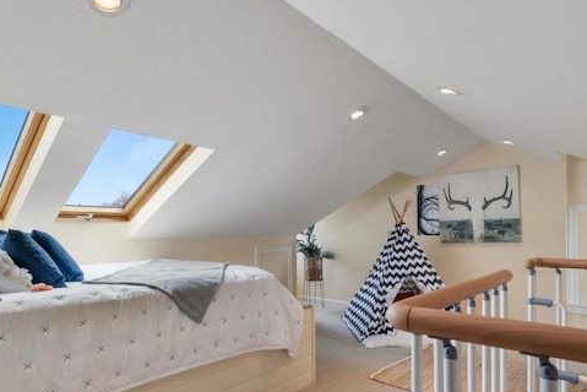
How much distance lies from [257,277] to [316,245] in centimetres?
339

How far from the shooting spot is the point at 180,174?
3.12 metres

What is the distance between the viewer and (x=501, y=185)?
4.34m

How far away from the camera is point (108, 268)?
2.69m

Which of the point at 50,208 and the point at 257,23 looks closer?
the point at 257,23

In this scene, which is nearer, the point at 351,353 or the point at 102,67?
the point at 102,67

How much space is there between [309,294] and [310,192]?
2.37 meters

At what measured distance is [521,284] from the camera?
4.27 metres

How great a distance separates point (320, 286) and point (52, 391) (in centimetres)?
462

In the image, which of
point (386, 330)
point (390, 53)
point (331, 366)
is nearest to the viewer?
point (390, 53)

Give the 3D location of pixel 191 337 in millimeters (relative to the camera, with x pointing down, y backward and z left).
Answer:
(740, -1985, 533)

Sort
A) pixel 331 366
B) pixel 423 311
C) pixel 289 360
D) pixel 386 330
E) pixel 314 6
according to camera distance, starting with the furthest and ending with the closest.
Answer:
pixel 386 330 > pixel 331 366 > pixel 289 360 > pixel 314 6 > pixel 423 311

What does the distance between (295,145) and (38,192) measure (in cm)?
186

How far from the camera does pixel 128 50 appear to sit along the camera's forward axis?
1.84 m

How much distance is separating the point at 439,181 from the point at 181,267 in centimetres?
333

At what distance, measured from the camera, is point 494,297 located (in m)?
1.41

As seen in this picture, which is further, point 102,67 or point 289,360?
point 289,360

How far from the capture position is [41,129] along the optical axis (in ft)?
7.79

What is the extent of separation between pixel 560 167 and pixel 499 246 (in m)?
0.97

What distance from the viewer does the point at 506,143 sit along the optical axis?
3.89m

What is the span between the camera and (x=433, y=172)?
4.78 m

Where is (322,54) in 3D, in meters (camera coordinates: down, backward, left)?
(-0.81, -2.33, -0.16)

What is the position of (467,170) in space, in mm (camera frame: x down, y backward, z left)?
(-270, -4584, -1940)
